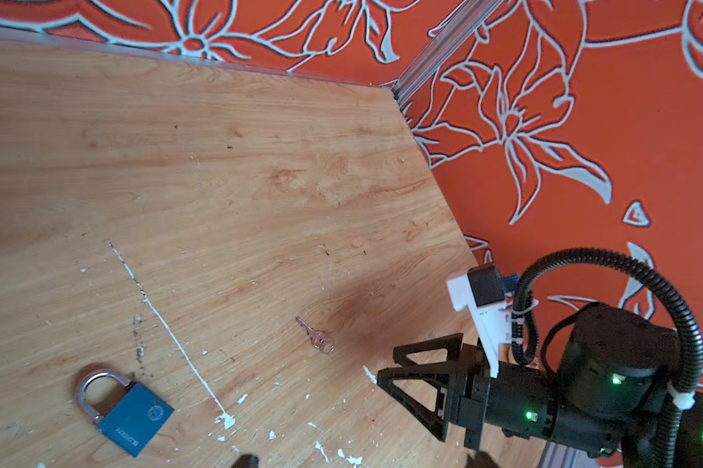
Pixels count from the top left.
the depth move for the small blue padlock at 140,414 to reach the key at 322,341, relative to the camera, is farther
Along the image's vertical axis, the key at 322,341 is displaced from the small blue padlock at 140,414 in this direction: up.
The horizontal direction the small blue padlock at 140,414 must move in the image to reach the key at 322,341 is right.
